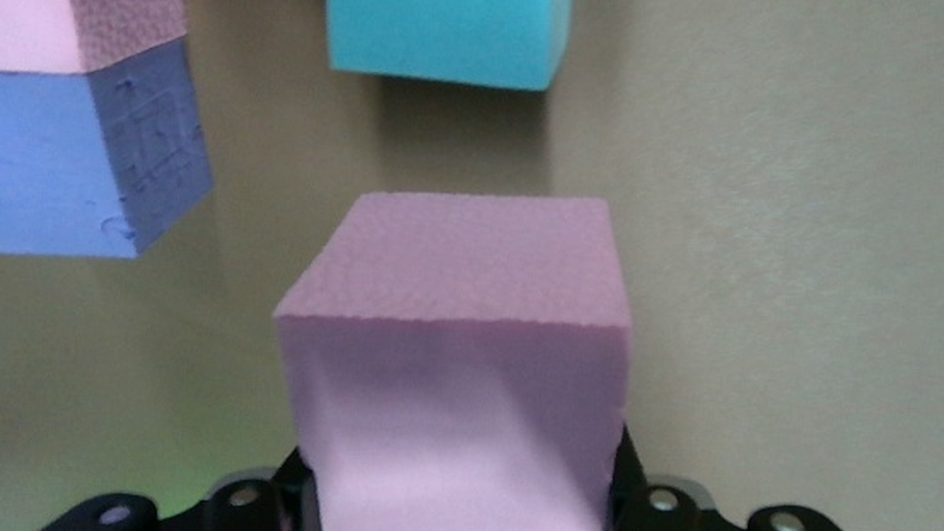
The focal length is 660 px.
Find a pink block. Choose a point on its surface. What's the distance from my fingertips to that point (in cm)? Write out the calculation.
Where the fingertips would meet: pixel (474, 457), depth ≈ 16.4 cm
Pink block: pixel (454, 332), depth ≈ 10.8 cm
Ahead = object depth − fingertip depth = 10.8 − 16.4 = -5.6 cm
Right of the fingertips ≈ 0.0 cm
Down from the fingertips ≈ -4.2 cm
Distance = √(ahead² + right² + down²) = √((-5.6)² + 0.0² + (-4.2)²) = 7.0 cm
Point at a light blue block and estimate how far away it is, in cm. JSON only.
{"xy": [84, 164], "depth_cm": 20.1}
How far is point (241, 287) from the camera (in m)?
0.286
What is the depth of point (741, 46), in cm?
21.3
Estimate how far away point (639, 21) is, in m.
0.214
